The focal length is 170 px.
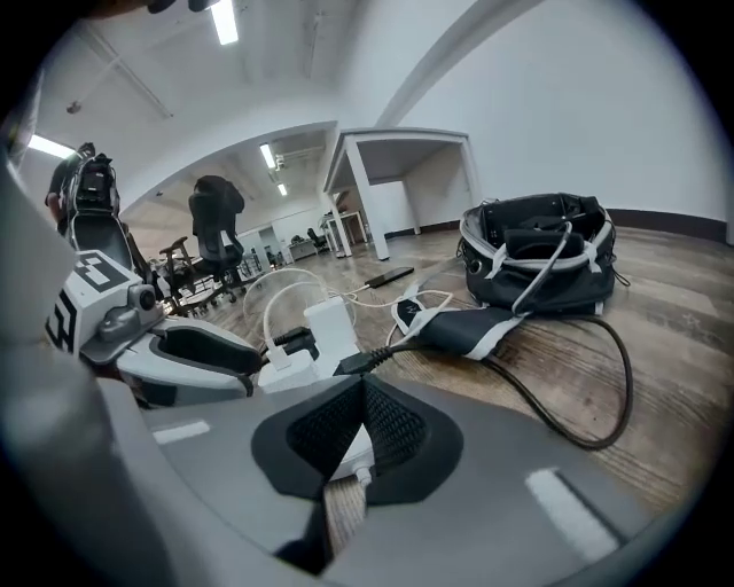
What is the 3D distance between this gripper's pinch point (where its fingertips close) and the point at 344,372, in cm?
4.3

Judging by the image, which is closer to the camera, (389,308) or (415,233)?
(389,308)

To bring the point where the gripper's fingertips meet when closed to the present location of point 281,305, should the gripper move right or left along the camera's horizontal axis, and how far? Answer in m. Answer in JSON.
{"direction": "left", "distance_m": 0.360}

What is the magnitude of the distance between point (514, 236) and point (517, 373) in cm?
18.6

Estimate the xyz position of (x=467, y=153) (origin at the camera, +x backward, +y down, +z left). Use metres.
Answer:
(-1.005, -1.062, -0.780)

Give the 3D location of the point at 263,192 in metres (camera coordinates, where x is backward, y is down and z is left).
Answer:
(-4.657, -3.199, 3.307)

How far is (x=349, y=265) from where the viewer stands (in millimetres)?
1210

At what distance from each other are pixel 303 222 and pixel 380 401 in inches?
237.56

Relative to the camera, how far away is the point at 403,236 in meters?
2.299

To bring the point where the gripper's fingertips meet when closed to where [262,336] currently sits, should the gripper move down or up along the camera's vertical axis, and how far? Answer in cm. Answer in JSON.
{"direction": "down", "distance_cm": 7.6}

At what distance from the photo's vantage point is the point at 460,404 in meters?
0.064

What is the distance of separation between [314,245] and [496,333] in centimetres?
576.0

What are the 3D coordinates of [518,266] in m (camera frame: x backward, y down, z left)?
(-0.182, -0.032, -0.201)

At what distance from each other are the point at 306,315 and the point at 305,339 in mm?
56

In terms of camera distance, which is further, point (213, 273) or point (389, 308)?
point (213, 273)

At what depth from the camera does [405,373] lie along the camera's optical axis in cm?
19.3

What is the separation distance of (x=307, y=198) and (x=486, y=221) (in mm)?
5860

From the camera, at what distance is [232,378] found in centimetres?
9.7

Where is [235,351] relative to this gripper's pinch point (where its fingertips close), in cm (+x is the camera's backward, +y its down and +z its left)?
(-3.0, 0.4, 11.6)

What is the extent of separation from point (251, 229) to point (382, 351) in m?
6.374

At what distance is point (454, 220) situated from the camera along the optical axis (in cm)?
150.2

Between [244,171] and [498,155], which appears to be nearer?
[498,155]

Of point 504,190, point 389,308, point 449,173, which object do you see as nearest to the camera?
point 389,308

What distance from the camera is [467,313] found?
16.8 cm

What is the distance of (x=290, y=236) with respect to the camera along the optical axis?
529.9 centimetres

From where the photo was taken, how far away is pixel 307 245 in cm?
539.1

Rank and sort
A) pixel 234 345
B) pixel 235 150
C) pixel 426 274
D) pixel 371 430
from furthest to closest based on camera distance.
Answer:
pixel 235 150, pixel 426 274, pixel 234 345, pixel 371 430
